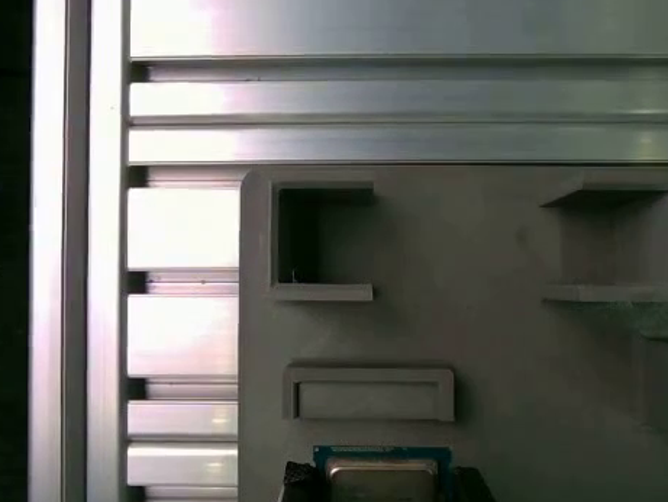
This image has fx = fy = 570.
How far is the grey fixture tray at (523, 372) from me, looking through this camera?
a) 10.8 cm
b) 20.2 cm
b

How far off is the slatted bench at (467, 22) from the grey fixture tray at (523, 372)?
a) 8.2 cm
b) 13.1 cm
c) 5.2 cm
b

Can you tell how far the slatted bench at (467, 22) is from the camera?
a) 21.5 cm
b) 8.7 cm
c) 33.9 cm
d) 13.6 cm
a

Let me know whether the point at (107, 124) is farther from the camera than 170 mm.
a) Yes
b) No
a

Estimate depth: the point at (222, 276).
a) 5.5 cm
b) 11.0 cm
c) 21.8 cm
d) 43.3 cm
c

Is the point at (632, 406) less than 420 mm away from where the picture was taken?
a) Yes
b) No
a

